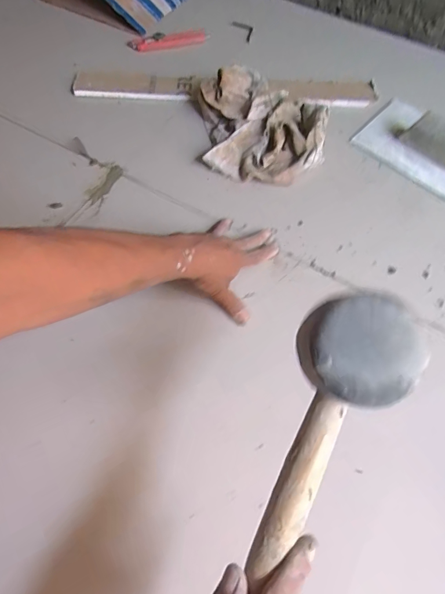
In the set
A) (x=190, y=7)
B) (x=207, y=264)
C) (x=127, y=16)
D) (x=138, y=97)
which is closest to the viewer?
(x=207, y=264)

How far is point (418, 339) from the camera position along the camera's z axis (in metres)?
0.217

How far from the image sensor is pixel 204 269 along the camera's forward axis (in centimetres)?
41.0

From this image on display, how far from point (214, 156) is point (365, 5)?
0.573 m

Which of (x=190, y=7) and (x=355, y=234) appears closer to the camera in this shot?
(x=355, y=234)

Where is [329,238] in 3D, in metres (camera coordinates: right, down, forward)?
(0.155, -0.085, 0.581)

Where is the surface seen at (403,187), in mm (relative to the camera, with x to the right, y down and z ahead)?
(289, -174, 638)

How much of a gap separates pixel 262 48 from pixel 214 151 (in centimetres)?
39.2

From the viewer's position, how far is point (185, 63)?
84.0 cm

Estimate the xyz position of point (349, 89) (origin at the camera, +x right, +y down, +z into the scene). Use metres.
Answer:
(0.233, -0.382, 0.736)

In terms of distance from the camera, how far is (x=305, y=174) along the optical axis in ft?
2.046

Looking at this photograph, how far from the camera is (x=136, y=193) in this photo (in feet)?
2.018

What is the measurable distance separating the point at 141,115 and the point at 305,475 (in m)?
0.714

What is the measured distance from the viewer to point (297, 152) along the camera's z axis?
63.1 centimetres

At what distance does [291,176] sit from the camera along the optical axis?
0.620m

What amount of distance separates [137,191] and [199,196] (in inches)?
3.77

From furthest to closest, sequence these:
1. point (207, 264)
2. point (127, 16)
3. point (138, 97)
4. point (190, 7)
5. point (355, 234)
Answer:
1. point (190, 7)
2. point (127, 16)
3. point (138, 97)
4. point (355, 234)
5. point (207, 264)

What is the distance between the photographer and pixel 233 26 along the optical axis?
33.57 inches

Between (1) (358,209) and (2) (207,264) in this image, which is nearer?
(2) (207,264)

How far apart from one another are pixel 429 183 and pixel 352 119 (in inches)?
7.11

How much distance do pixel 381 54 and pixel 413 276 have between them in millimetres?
592

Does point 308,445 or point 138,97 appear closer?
point 308,445

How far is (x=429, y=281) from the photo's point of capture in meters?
0.552
